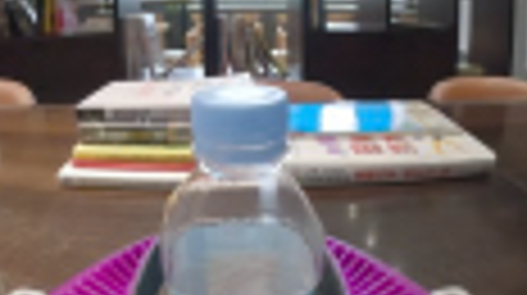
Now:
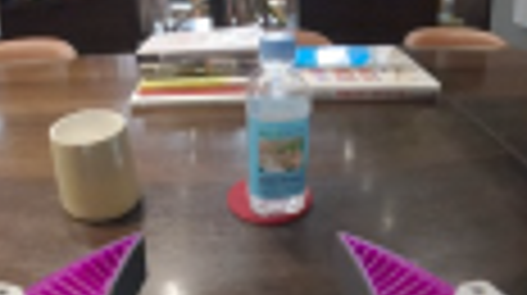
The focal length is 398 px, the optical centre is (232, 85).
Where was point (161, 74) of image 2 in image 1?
[105, 139]
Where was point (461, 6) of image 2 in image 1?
[479, 53]
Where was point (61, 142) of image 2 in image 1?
out of view
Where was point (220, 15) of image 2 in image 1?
[213, 63]
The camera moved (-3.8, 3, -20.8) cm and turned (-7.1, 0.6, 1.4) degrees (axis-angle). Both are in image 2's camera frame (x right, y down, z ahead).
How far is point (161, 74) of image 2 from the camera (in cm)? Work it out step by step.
In image 1: (105, 139)
Lens distortion: too large to triangulate
Estimated depth ≈ 69.0 cm
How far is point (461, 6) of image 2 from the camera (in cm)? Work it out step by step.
In image 1: (479, 53)
Lens distortion: too large to triangulate
Estimated depth ≈ 212.6 cm
